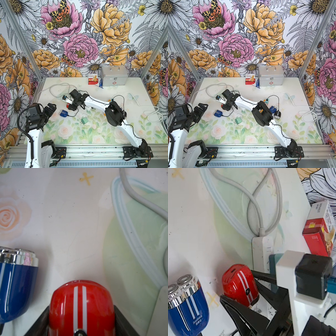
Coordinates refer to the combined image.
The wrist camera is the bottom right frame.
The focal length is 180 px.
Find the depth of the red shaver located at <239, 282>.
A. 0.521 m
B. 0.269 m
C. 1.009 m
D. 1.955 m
B.
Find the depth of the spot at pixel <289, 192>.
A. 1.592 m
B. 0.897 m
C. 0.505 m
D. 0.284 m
C.
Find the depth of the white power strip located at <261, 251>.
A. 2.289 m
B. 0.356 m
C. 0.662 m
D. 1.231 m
B.
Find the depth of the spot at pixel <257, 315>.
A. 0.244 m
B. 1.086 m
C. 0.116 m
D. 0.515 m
A.
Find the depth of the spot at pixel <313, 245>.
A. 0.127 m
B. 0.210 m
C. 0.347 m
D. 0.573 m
D.
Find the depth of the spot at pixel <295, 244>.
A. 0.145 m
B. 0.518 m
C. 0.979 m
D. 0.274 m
B.
